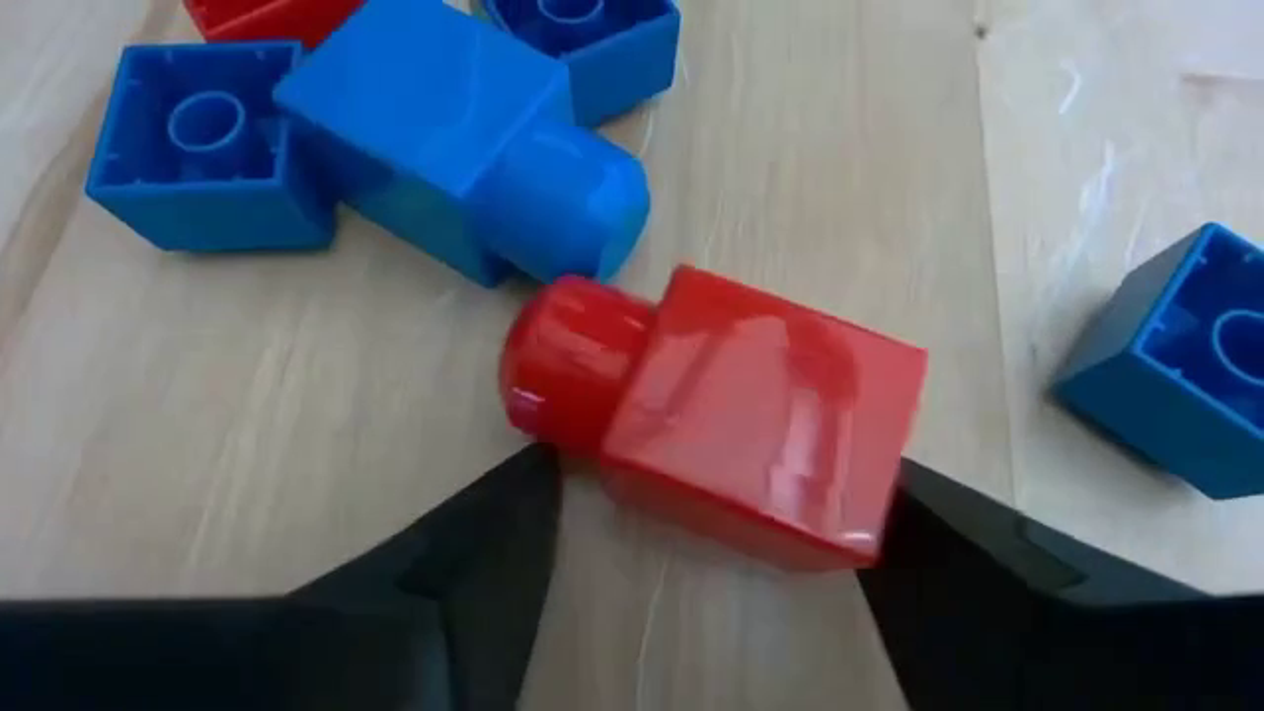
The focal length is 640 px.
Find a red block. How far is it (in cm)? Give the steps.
Position in the image: (735, 397)
Edges: (510, 335), (897, 474)
Apparent span = √((897 − 510)² + (474 − 335)²) = 411 px
True span ≈ 5.6 cm
Distance from the camera = focal length × true span / apparent span = 640 × 5.6 / 411 = 8.7 cm
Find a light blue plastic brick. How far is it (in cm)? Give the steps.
Position in the image: (427, 101)
Edges: (316, 53), (634, 240)
Apparent span = √((634 − 316)² + (240 − 53)²) = 369 px
True span ≈ 6.0 cm
Distance from the camera = focal length × true span / apparent span = 640 × 6.0 / 369 = 10.4 cm
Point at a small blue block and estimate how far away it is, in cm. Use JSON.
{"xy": [613, 38], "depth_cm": 11.8}
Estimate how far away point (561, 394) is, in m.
0.092
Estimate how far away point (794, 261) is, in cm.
12.7
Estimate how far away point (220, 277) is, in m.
0.123
